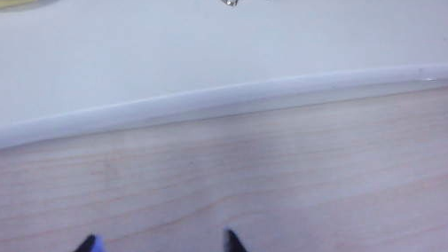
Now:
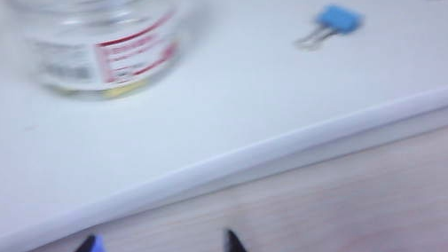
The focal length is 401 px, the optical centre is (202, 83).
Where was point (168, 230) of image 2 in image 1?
[39, 168]
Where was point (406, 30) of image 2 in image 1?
[323, 6]
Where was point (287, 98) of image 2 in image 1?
[196, 53]
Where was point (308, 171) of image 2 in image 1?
[198, 126]
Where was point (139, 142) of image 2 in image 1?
[19, 72]
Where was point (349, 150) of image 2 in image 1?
[241, 112]
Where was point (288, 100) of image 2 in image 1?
[197, 56]
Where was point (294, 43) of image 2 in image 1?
out of view
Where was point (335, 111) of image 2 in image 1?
[240, 77]
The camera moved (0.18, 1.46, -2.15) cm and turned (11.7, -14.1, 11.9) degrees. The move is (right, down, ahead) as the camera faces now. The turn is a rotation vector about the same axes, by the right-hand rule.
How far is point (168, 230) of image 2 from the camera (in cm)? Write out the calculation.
In image 1: (39, 168)
Lens distortion: small
Corrected for the turn = (39, 168) rotated by (-11.7, 14.1, -11.9) degrees = (167, 273)
Disparity in y = 273 - 230 = 43 px
Pixels from centre = 273 - 83 = 190 px
Depth = (focal length × move down - pixels from centre × move ahead) / disparity = (401 × 1.46 - 190 × (-2.15)) / 43 = (585.46 - (-408.5)) / 43 = 993.96 / 43 = 23.1 cm
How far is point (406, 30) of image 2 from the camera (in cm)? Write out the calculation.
In image 1: (323, 6)
Lens distortion: small
Corrected for the turn = (323, 6) rotated by (-11.7, 14.1, -11.9) degrees = (424, 49)
Disparity in y = 49 - 30 = 19 px
Pixels from centre = 49 - 83 = -34 px
Depth = (focal length × move down - pixels from centre × move ahead) / disparity = (401 × 1.46 - (-34) × (-2.15)) / 19 = (585.46 - 73.1) / 19 = 512.36 / 19 = 27.0 cm
